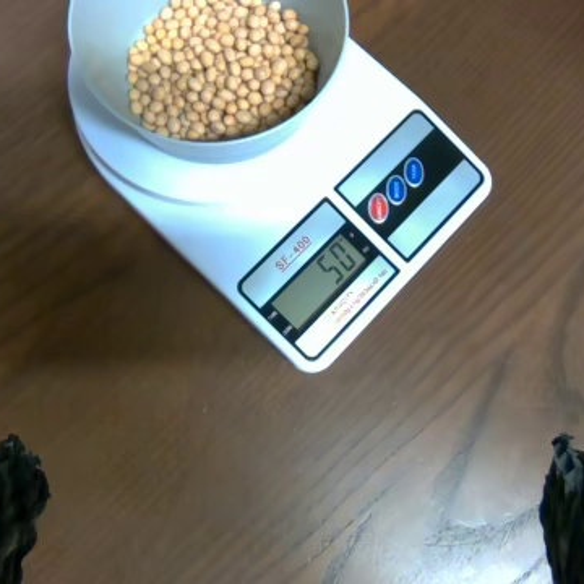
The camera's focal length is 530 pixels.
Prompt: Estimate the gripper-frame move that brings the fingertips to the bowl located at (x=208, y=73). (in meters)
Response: Along the gripper's own axes, the bowl located at (x=208, y=73) is offset from the fingertips by 0.043 meters left, 0.055 meters up and 0.201 meters forward.

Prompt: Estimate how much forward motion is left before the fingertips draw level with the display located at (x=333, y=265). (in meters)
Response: Looking down the gripper's axis, the fingertips are behind the display located at (x=333, y=265) by 0.180 meters.

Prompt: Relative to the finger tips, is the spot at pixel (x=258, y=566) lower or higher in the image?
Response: In the image, the spot at pixel (x=258, y=566) appears lower than the finger tips.

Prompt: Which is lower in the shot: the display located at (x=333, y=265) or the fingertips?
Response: In the shot, the fingertips appear lower than the display located at (x=333, y=265).

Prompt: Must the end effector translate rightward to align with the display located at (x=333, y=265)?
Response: yes

